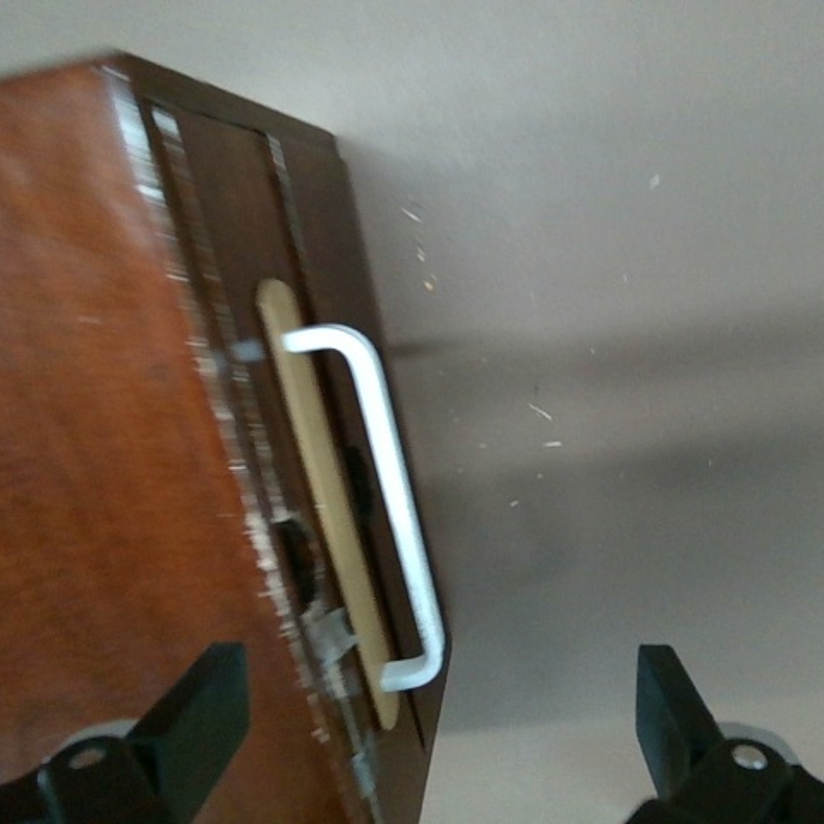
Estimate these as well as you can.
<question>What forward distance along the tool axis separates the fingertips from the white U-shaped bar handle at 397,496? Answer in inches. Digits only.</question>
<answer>4.0</answer>
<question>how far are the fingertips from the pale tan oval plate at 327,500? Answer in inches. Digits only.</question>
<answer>4.6</answer>
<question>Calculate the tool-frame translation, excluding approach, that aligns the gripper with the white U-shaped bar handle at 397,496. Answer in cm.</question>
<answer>2.4 to the left, then 2.3 up</answer>
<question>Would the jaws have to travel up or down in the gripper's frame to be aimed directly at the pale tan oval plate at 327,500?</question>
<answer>up</answer>
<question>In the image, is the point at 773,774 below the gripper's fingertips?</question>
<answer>yes</answer>
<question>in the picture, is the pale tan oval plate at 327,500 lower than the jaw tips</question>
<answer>no</answer>
